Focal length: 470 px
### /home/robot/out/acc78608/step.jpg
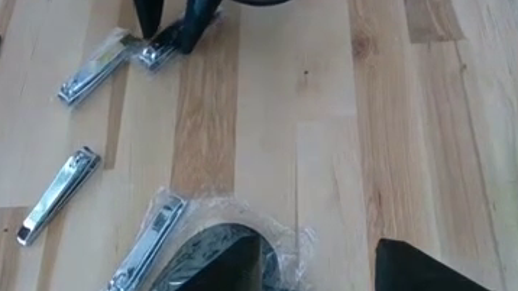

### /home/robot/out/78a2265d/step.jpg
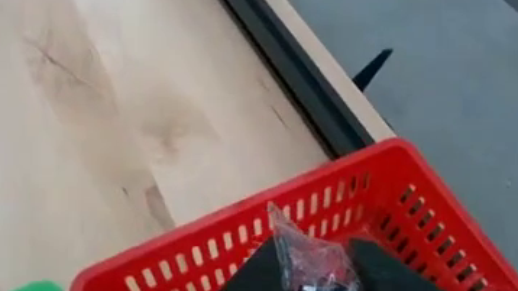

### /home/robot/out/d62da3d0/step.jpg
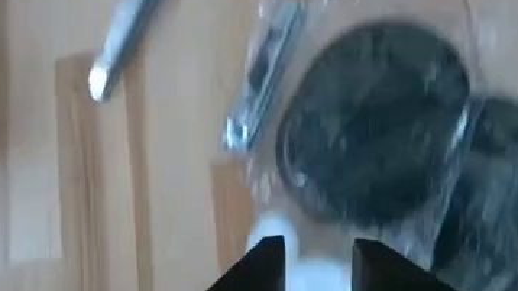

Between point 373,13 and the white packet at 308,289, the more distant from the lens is point 373,13.
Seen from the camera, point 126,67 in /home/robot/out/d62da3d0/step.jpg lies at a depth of 26.0 centimeters.
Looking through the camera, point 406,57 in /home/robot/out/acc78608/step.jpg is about 35.1 centimeters away.
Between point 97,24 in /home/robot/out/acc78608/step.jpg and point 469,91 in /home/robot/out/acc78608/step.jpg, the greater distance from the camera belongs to point 97,24 in /home/robot/out/acc78608/step.jpg.
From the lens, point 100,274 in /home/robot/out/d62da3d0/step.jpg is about 24.0 centimeters away.
